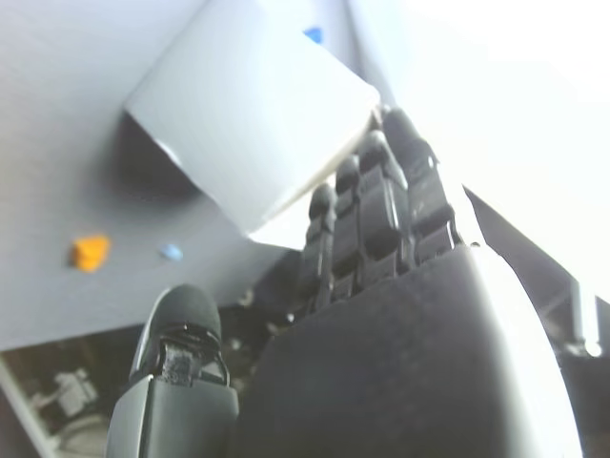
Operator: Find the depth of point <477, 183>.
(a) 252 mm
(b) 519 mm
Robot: b
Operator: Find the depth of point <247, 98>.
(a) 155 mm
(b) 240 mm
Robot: b
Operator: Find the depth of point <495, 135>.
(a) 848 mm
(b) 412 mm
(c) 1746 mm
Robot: b
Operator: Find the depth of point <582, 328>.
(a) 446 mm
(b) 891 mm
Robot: a
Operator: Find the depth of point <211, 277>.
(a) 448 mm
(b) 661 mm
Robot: b
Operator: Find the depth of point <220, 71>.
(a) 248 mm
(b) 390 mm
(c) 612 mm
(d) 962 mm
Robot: a
